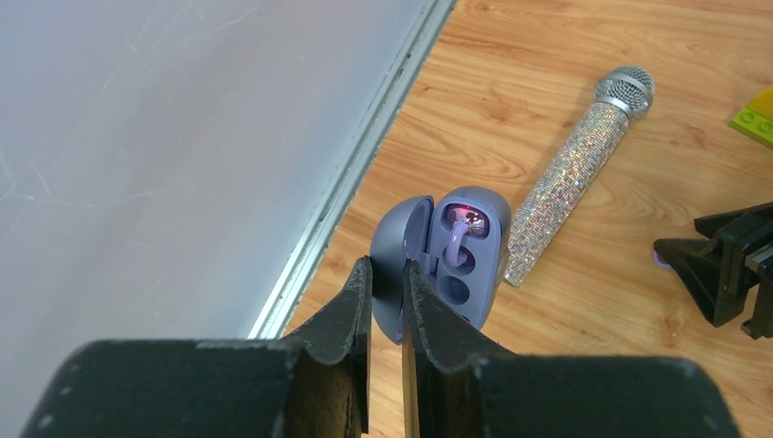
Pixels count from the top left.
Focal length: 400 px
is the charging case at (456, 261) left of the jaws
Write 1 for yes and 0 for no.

0

